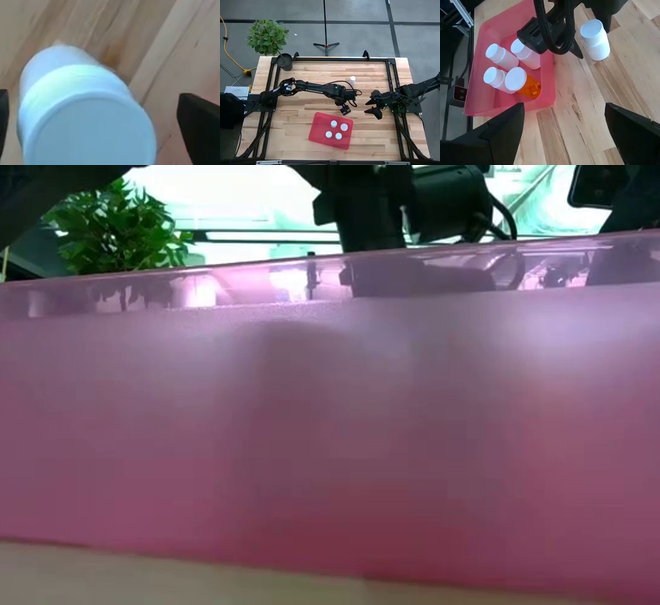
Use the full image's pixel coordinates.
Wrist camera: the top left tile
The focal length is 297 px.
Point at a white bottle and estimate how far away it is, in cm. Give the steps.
Pixel: (86, 137)
Endpoints: (19, 140), (148, 116)
Span in the image = √((148 - 19)² + (140 - 116)²) = 131 px
Real span ≈ 3.4 cm
Depth = focal length · real span / span in the image = 297 · 3.4 / 131 = 7.7 cm
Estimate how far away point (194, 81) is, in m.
0.15
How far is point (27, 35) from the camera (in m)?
0.14
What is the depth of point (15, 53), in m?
0.14
